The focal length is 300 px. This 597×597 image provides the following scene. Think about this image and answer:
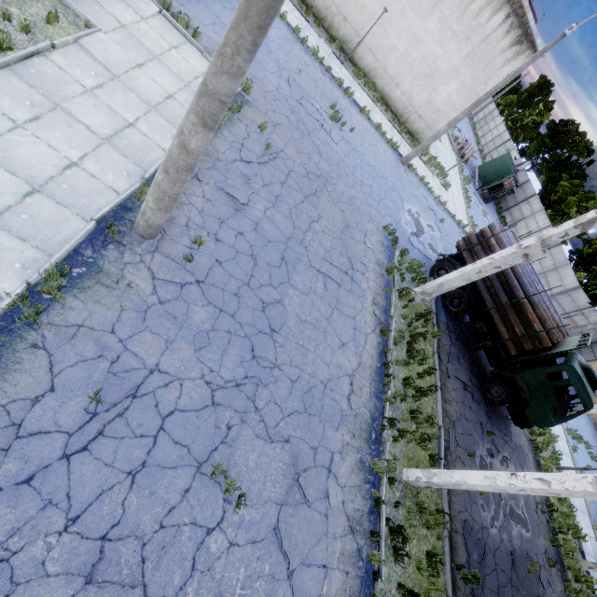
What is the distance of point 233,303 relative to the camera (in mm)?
7246

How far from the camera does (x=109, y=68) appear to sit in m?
7.49

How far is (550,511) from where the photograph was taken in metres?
13.8

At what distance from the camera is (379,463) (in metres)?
7.93

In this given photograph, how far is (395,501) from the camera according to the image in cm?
811

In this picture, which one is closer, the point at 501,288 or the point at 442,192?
the point at 501,288

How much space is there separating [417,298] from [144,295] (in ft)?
35.1

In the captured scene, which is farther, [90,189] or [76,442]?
[90,189]

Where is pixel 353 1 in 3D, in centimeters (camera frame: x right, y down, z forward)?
(332, -1809, 1817)

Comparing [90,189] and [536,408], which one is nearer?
[90,189]

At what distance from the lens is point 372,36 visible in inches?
756

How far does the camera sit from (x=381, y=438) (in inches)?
344

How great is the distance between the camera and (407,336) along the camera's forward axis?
1176 cm

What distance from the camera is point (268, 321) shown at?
25.3 ft

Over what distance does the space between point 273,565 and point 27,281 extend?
21.7ft

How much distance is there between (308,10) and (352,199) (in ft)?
46.5

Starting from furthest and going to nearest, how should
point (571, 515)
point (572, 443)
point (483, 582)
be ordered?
point (572, 443), point (571, 515), point (483, 582)

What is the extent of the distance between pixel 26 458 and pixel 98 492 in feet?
3.57

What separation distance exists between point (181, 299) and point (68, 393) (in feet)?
8.29

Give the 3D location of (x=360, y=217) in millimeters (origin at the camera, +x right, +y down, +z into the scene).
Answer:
(2702, -3514, 13000)

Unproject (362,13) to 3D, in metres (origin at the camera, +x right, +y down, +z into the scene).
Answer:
(3.96, -17.65, 18.48)

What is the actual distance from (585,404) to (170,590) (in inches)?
573

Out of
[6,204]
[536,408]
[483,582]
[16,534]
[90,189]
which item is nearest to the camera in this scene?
[16,534]
